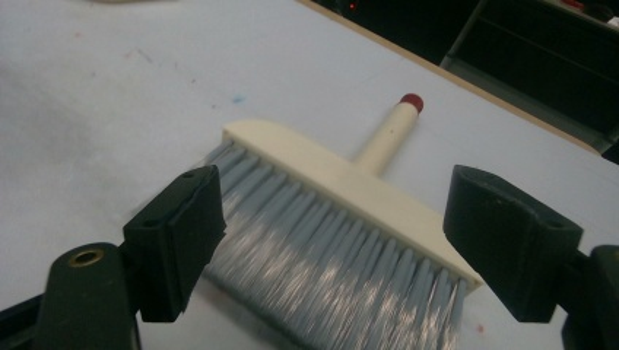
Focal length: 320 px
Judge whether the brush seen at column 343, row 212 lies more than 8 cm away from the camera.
yes
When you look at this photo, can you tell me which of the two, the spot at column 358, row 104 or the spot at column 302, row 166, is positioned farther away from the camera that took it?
the spot at column 358, row 104
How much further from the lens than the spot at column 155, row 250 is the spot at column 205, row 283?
7.5 cm
